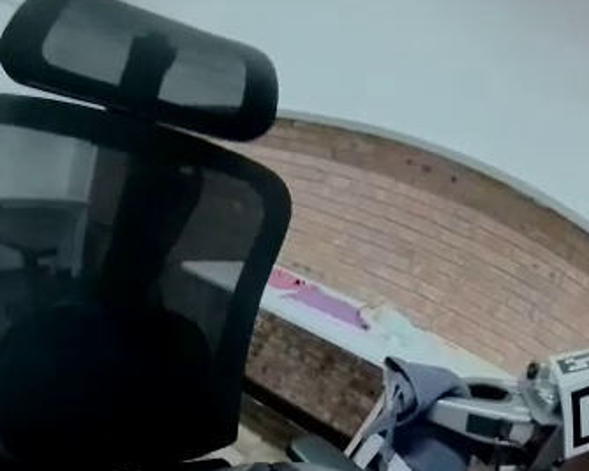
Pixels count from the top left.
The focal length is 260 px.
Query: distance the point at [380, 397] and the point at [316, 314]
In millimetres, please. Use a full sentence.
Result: The Euclidean distance from the point at [380, 397] to the point at [316, 314] measures 707mm.
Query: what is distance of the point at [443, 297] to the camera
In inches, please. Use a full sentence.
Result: Along the camera's viewing axis, the point at [443, 297] is 40.2in out.
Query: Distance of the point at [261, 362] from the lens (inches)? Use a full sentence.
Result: The camera is separated from the point at [261, 362] by 50.0in.
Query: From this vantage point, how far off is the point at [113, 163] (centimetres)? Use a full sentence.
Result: From the viewpoint of this photo, the point at [113, 163] is 29.1cm away.
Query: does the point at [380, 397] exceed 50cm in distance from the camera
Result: Yes
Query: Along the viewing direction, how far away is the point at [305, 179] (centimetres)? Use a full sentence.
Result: The camera sees the point at [305, 179] at a depth of 129.4cm.
